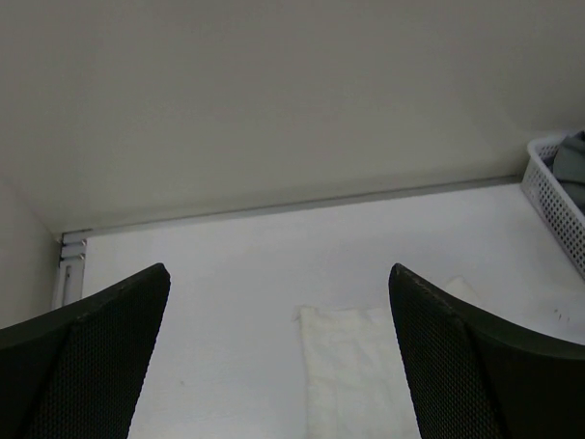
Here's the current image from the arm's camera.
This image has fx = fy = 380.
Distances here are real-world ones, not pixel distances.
How far is it from the point at <549, 325> over to the point at <495, 83>? Tell me briefly.
About 16.6 inches, straight-line.
Depth to the point at <274, 31>, please. Tell me briefly.
Maybe 18.2 inches.
Which sits further from the lens, the point at <481, 240> or the point at <291, 147>? Answer in a sentence.
It would be the point at <481, 240>.
Say the depth of the point at <495, 83>. Tell me briefly.
Estimated at 24.2 inches.
